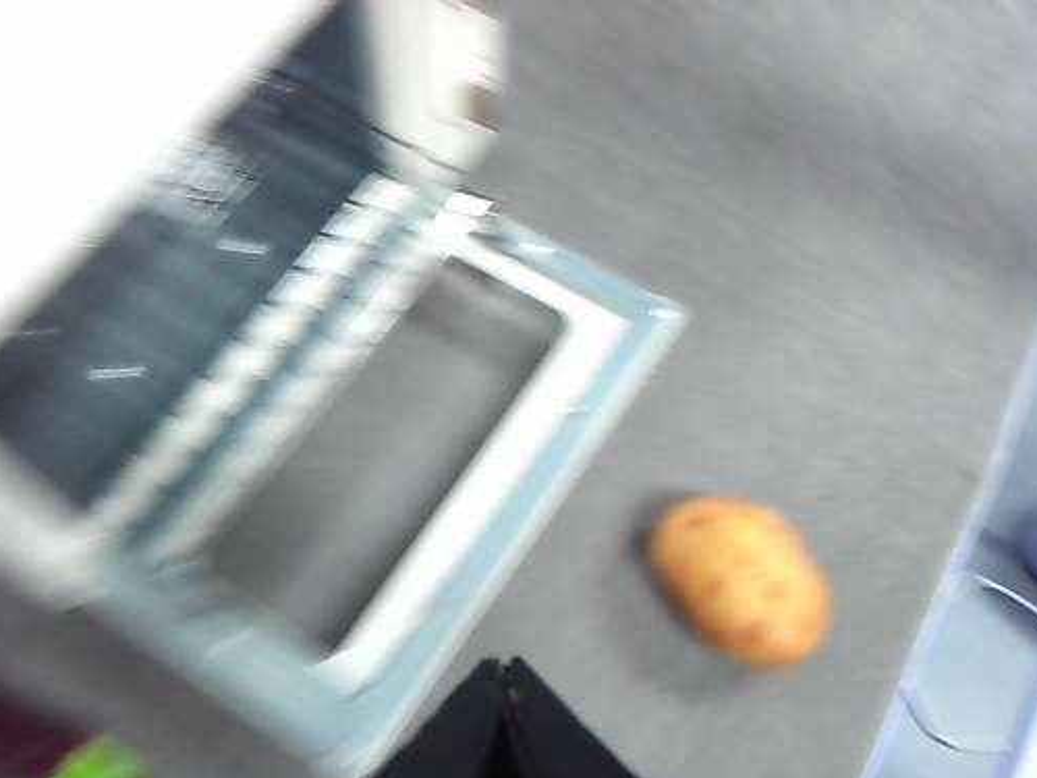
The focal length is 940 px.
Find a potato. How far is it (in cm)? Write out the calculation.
Location: (741, 571)
Edges: (690, 497), (798, 660)
Apparent size = √((798 − 690)² + (660 − 497)²) = 196 px
Real size ≈ 9.1 cm
Distance from the camera = focal length × real size / apparent size = 940 × 9.1 / 196 = 43.6 cm
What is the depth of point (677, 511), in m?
0.465
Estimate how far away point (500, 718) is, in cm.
10.9
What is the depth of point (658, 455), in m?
0.515
